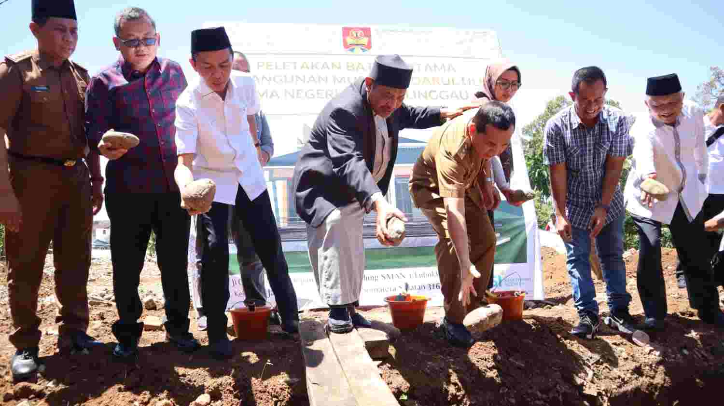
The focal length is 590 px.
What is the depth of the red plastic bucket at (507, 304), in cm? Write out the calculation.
Edges: (487, 297), (524, 297)
Actual span ≈ 25.7 cm
Span in the image = 524 - 487 = 37 px
Distance = focal length · actual span / span in the image = 590 · 25.7 / 37 = 409.8 cm
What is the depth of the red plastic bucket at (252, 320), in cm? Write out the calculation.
Edges: (229, 312), (271, 312)
Actual span ≈ 25.2 cm
Span in the image = 271 - 229 = 42 px
Distance = focal length · actual span / span in the image = 590 · 25.2 / 42 = 354.0 cm
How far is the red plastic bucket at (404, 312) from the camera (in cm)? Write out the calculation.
Edges: (385, 300), (427, 300)
Actual span ≈ 27.2 cm
Span in the image = 427 - 385 = 42 px
Distance = focal length · actual span / span in the image = 590 · 27.2 / 42 = 382.1 cm
